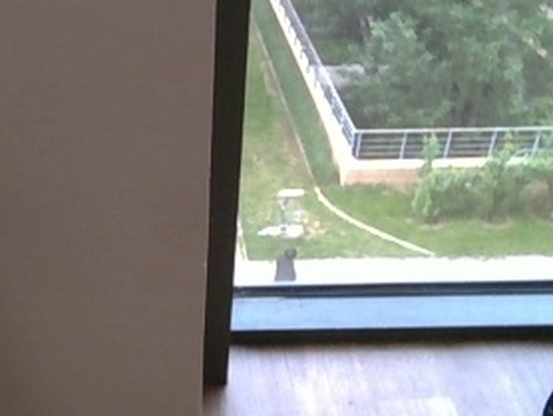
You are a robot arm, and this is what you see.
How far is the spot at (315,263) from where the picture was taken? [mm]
1209 mm or so.
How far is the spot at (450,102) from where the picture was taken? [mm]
1093 mm or so.
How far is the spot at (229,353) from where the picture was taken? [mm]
1144 mm or so.
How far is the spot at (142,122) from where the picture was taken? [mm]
583 mm or so.
